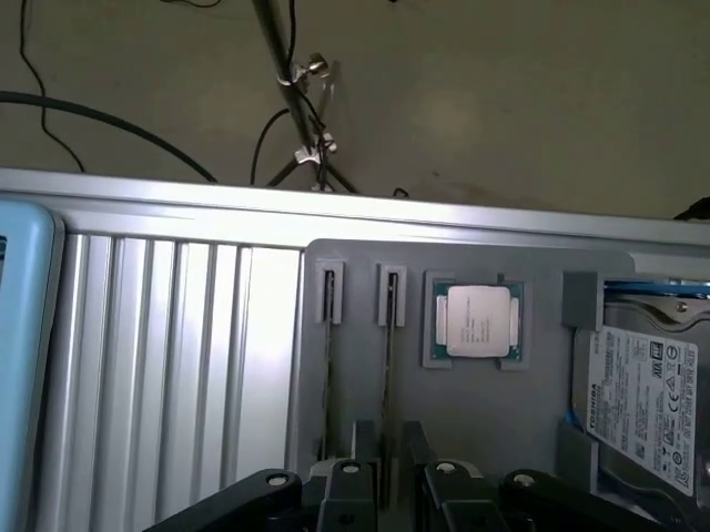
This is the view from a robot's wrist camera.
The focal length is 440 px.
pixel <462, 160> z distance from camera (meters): 1.16
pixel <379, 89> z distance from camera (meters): 1.15
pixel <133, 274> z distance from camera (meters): 0.27
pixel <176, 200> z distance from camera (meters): 0.28
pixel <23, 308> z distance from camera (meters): 0.24
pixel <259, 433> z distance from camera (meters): 0.28
